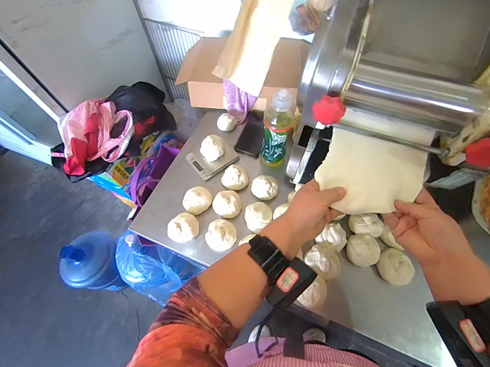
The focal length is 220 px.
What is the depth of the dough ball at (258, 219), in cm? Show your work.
Edges: (257, 201), (257, 233)
Actual size ≈ 7.9 cm
Size in pixels = 233 - 201 = 32 px
Depth = focal length · actual size / size in pixels = 220 · 7.9 / 32 = 54.3 cm
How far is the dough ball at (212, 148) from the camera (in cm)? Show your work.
Edges: (211, 135), (211, 162)
Actual size ≈ 7.8 cm
Size in pixels = 162 - 135 = 27 px
Depth = focal length · actual size / size in pixels = 220 · 7.8 / 27 = 63.6 cm
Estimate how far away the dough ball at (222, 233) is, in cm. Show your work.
Edges: (220, 218), (220, 251)
Actual size ≈ 7.8 cm
Size in pixels = 251 - 218 = 33 px
Depth = focal length · actual size / size in pixels = 220 · 7.8 / 33 = 52.0 cm
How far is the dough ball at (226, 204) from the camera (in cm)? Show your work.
Edges: (212, 204), (241, 204)
Actual size ≈ 7.5 cm
Size in pixels = 241 - 212 = 29 px
Depth = focal length · actual size / size in pixels = 220 · 7.5 / 29 = 56.9 cm
